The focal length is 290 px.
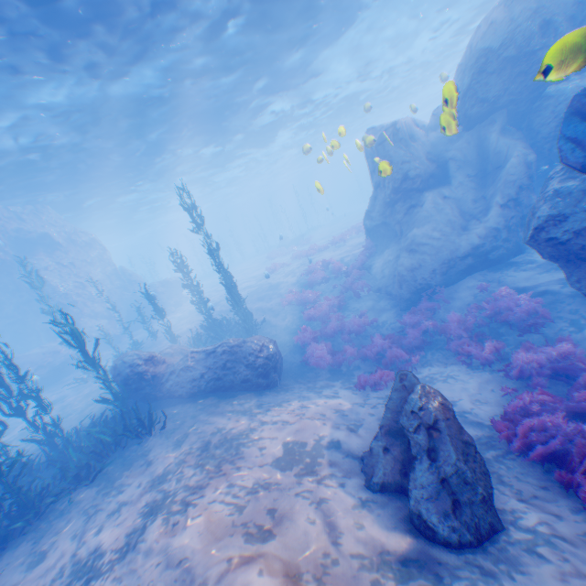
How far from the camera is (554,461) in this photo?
17.0 ft

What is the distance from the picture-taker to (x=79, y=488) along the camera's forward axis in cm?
763

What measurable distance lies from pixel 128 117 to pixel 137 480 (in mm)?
18444

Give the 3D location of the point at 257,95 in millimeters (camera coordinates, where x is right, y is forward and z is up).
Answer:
(-2530, 21031, 14163)

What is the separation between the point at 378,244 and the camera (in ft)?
57.8

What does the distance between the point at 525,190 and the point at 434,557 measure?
1345cm

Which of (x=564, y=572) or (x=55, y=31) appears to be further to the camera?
(x=55, y=31)

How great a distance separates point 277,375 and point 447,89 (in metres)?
9.58

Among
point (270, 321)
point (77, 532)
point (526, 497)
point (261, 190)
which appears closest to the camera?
point (526, 497)

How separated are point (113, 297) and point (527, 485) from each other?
30310mm

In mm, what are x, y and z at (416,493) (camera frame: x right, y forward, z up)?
(1844, 4387, -3009)

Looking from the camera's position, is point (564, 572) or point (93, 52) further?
point (93, 52)

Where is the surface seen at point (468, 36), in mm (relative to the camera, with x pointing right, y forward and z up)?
(16335, 27297, 23927)

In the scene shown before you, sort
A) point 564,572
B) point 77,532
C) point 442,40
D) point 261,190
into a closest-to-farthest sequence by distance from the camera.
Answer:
point 564,572 < point 77,532 < point 442,40 < point 261,190

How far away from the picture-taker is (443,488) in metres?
4.35

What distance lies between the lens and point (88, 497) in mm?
7148

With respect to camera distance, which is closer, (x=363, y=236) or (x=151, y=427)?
(x=151, y=427)

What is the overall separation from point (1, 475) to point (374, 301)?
14260 mm

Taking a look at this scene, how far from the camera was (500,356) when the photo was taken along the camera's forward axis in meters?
9.12

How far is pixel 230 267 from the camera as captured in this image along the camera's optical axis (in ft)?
161

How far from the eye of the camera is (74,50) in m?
10.9

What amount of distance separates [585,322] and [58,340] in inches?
1109

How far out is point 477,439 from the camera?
6.30 metres
